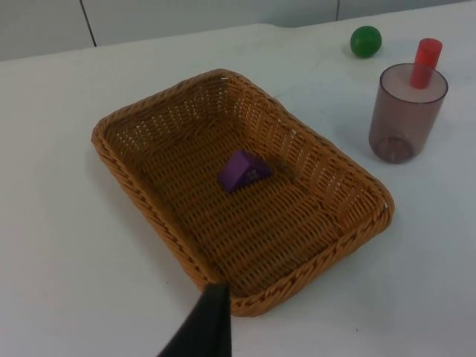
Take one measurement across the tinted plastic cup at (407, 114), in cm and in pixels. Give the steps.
Physical size ≈ 6.6 cm
Opposite edges: (375, 105), (434, 123)
Size in pixels = √((434 - 375)² + (123 - 105)²) = 62 px
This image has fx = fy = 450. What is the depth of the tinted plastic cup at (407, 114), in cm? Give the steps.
Depth = focal length × physical size / size in pixels = 450 × 6.6 / 62 = 47.9 cm
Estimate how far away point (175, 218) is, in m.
0.503
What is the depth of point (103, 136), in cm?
51.9
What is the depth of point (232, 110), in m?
0.603
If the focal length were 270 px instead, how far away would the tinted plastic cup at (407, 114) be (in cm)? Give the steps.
Depth = focal length × physical size / size in pixels = 270 × 6.6 / 62 = 28.7 cm
